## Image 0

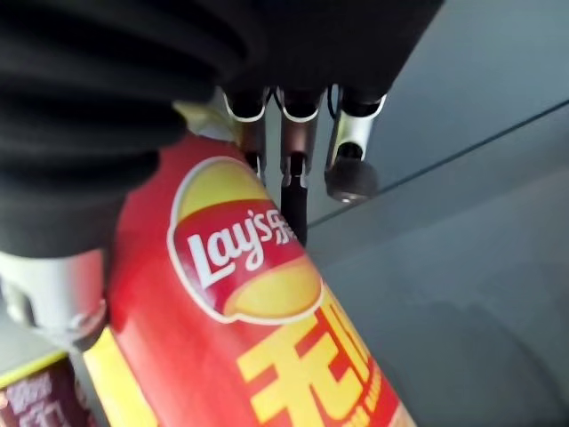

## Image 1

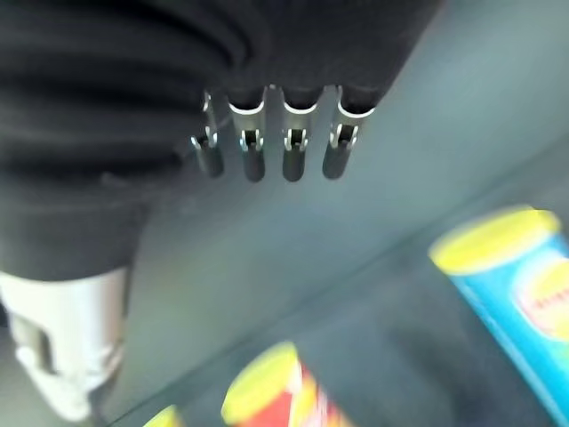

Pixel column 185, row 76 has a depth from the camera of 6 centimetres.
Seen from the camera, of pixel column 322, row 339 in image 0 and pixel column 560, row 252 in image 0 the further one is pixel column 560, row 252 in image 0.
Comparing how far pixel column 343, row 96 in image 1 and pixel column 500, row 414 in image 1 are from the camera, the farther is pixel column 500, row 414 in image 1.
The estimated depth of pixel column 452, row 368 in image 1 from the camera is 33 centimetres.
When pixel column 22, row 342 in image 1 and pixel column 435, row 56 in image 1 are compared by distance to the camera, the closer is pixel column 22, row 342 in image 1.
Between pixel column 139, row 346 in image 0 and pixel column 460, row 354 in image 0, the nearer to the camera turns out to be pixel column 139, row 346 in image 0.
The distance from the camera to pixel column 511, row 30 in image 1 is 30 centimetres.
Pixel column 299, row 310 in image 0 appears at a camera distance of 8 centimetres.
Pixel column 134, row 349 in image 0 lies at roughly 7 centimetres from the camera.
